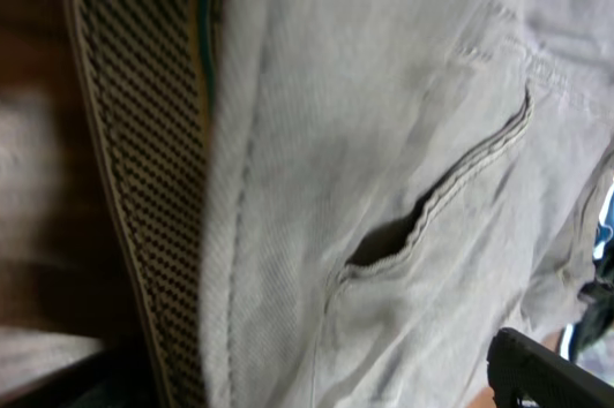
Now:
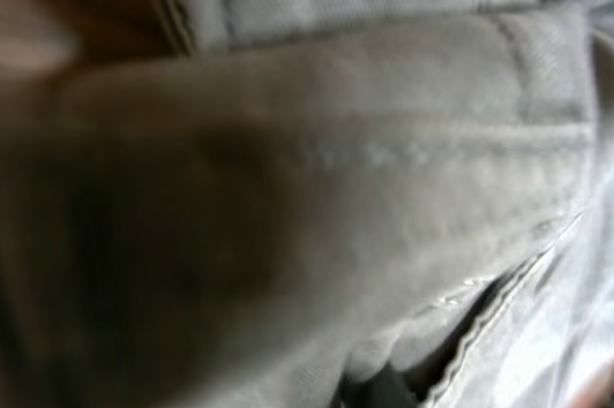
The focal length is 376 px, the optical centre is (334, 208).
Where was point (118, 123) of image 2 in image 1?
out of view
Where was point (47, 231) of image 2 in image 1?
out of view
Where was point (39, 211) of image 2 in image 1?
out of view
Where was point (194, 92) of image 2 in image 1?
out of view
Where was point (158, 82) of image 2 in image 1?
out of view
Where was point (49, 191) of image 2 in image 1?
out of view
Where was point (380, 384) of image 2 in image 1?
on the gripper
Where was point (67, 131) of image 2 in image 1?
out of view
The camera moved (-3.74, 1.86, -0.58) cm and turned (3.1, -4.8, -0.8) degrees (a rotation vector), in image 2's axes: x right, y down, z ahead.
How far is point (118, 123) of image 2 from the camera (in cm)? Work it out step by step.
In image 1: out of view, so can't triangulate
Depth ≈ 6.7 cm
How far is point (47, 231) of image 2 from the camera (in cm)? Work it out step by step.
In image 1: out of view, so can't triangulate
Depth ≈ 6.5 cm
